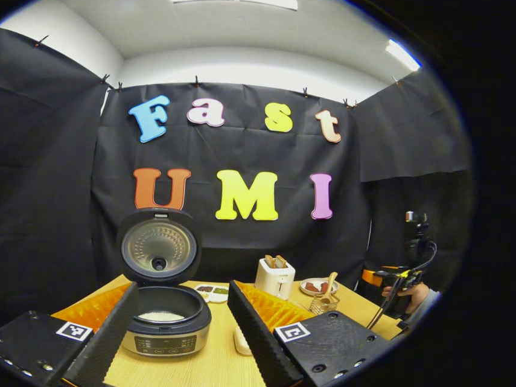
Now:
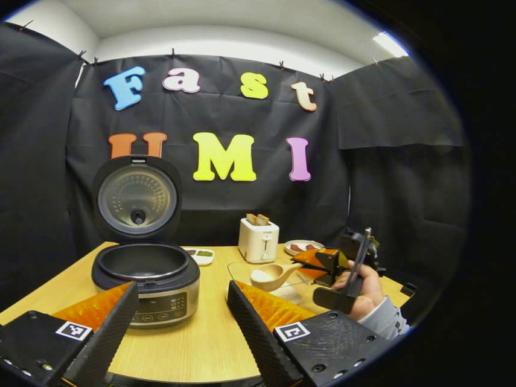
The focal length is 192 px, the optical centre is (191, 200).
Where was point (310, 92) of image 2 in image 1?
[334, 121]
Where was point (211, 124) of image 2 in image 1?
[235, 161]
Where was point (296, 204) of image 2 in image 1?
[316, 242]
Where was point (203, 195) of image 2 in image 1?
[224, 234]
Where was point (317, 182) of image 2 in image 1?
[338, 218]
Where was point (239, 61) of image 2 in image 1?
[262, 90]
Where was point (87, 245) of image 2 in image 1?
[108, 273]
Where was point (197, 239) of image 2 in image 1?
[215, 276]
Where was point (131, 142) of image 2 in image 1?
[155, 177]
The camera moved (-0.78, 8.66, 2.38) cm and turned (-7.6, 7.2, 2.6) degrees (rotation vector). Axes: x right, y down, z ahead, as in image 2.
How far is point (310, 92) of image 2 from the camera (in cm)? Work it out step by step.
Same point in image 1: (334, 121)
Lens distortion: too large to triangulate
Estimated depth ≈ 98.9 cm
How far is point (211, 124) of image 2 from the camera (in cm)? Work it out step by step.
Same point in image 1: (235, 161)
Lens distortion: too large to triangulate
Estimated depth ≈ 101.7 cm
